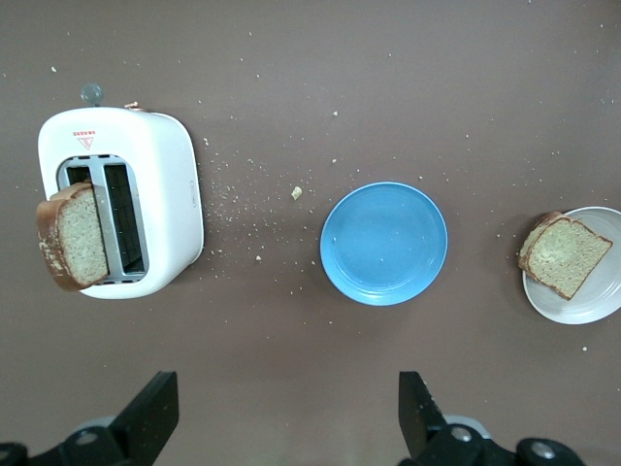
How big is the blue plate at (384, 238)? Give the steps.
Physical span ≈ 19.6 cm
Edges: (320, 244), (446, 244)
Span in pixels = 446 - 320 = 126 px
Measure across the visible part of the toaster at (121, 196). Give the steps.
Physical span ≈ 21.5 cm
Edges: (109, 108), (136, 296)
Span in pixels = √((136 - 109)² + (296 - 108)²) = 190 px
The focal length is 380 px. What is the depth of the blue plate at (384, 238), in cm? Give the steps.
Distance = focal length × physical span / span in pixels = 380 × 19.6 / 126 = 59.1 cm
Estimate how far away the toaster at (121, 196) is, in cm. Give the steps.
Distance = focal length × physical span / span in pixels = 380 × 21.5 / 190 = 43.0 cm
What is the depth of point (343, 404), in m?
0.673
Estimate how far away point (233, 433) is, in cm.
68.4
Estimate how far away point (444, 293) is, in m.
0.627
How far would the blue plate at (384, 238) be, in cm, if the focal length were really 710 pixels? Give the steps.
Distance = focal length × physical span / span in pixels = 710 × 19.6 / 126 = 110.4 cm
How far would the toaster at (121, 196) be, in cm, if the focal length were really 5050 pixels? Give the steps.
Distance = focal length × physical span / span in pixels = 5050 × 21.5 / 190 = 571.4 cm
